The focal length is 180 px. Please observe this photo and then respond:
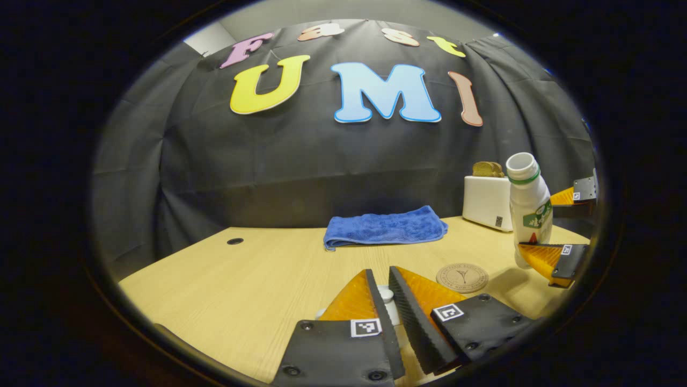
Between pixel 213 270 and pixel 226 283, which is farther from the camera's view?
pixel 213 270

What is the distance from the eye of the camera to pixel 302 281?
10.70 inches

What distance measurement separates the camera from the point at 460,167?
538 millimetres

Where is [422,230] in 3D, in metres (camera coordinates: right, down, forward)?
(0.219, 0.109, 0.430)

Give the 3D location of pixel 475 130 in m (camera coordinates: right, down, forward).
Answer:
(0.555, -0.311, 0.509)

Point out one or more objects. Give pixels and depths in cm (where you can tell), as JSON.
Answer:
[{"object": "folded blue towel", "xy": [384, 228], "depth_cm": 46.8}, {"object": "round cork coaster", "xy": [462, 277], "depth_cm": 20.3}, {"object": "white toaster", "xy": [485, 201], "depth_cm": 38.5}, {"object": "white lid knob", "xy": [385, 296]}, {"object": "bottle", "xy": [527, 209]}, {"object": "wooden table", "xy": [241, 290], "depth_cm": 22.0}]

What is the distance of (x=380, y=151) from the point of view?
545 mm

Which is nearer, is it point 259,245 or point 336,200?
point 259,245

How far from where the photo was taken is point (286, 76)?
1.657ft

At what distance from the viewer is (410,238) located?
0.412m

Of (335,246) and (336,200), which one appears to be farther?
(336,200)

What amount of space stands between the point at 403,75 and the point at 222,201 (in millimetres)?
951

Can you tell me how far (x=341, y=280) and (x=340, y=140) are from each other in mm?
470

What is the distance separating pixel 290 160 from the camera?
55.3 cm

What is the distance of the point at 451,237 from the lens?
1.266 ft

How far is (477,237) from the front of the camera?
34.4 centimetres

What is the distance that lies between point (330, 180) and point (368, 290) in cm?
48.7

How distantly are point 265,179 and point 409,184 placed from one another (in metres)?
0.507
